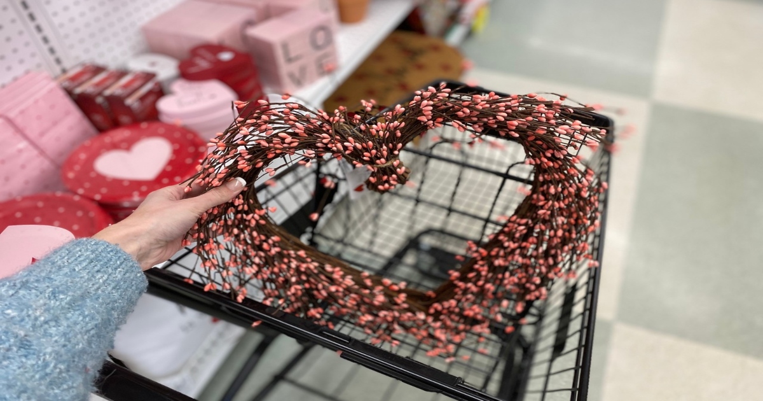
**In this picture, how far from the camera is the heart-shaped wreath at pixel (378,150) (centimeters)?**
51.6cm.

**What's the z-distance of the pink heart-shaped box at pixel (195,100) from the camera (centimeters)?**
82.2cm from the camera.

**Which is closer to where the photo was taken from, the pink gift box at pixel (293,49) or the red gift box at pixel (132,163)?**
The red gift box is in front.

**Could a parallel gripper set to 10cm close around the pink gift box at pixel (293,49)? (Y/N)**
N

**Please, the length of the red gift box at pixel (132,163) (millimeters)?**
I make the red gift box at pixel (132,163) about 208mm.

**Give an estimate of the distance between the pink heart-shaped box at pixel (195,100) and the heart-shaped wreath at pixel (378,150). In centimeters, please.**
That's roughly 43.1cm.

